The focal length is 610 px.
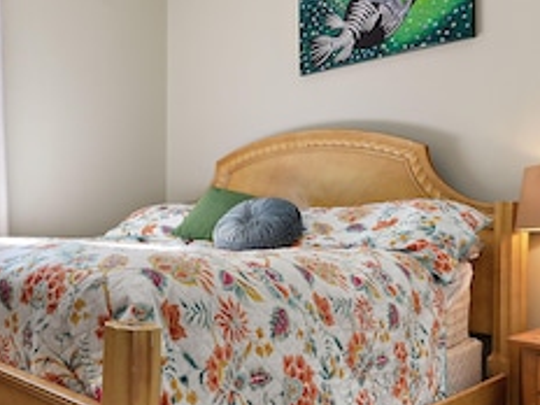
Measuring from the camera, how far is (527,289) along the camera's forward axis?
2.84 metres

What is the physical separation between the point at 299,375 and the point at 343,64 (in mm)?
2143

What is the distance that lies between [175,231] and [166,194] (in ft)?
3.66

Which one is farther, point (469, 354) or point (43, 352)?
point (469, 354)

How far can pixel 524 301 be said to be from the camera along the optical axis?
273 centimetres

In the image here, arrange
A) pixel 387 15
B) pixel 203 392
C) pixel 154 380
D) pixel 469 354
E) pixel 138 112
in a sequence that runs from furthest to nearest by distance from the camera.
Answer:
pixel 138 112 > pixel 387 15 > pixel 469 354 > pixel 203 392 > pixel 154 380

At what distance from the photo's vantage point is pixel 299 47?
3.52 meters

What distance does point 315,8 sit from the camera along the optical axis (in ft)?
11.3

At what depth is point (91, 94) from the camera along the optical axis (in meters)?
3.64

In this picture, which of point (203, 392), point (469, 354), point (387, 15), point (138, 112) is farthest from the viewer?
point (138, 112)

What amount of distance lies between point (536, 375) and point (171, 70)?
2764 mm

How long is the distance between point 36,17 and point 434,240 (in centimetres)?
242

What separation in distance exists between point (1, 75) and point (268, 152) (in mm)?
1508

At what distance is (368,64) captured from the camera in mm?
3304

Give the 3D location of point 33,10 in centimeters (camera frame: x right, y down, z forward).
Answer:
(-136, -111, 332)

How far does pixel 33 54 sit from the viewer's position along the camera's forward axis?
3.32 m

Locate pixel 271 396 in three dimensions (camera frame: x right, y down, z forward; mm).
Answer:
(-13, 449, 1444)

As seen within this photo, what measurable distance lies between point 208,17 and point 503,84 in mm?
1801

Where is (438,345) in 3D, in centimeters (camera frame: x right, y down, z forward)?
(52, 49, 227)

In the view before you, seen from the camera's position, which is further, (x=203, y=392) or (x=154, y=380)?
(x=203, y=392)

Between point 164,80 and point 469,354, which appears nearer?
point 469,354

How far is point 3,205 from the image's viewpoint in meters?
2.99

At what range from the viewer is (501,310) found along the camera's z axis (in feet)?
8.78
